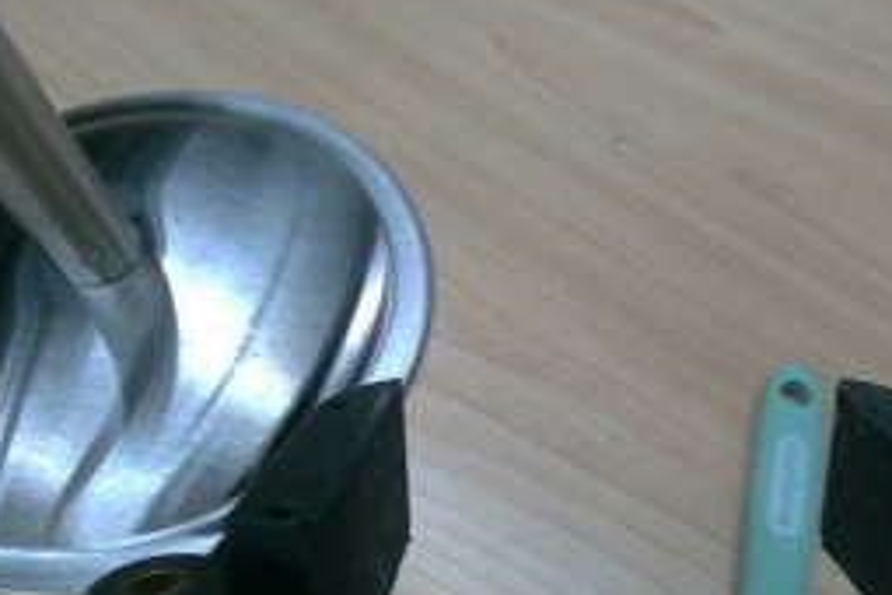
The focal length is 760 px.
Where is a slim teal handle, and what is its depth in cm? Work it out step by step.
Position in the image: (785, 544)
Edge pixels: (737, 581), (807, 590)
Span in pixels = √((807 − 737)² + (590 − 581)²) = 71 px
Physical span ≈ 1.5 cm
Depth = focal length × physical span / span in pixels = 760 × 1.5 / 71 = 16.1 cm
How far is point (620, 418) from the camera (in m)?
0.18
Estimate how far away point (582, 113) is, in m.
0.23
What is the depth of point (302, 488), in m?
0.07
